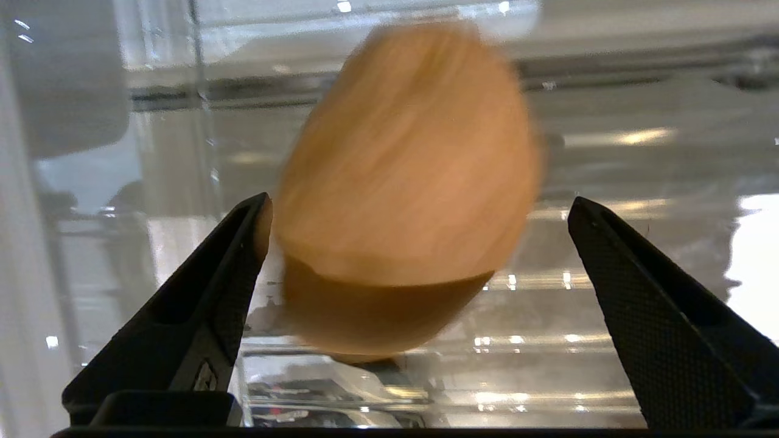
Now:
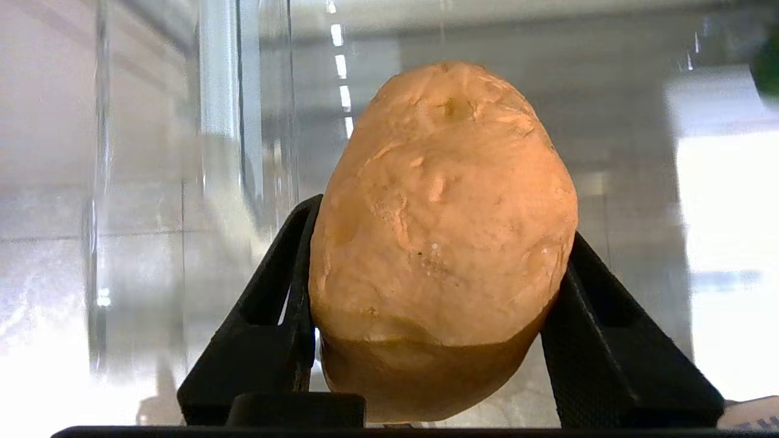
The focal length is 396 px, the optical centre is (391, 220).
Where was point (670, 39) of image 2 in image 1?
out of view
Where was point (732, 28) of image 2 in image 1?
out of view
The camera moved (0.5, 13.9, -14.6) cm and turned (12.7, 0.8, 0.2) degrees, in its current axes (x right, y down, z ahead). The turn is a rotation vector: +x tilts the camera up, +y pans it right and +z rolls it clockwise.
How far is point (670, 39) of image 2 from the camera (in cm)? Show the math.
In image 1: out of view, so can't triangulate
Depth by eye ≈ 33.0 cm
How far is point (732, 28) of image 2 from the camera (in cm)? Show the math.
In image 1: out of view, so can't triangulate
Depth by eye ≈ 32.6 cm
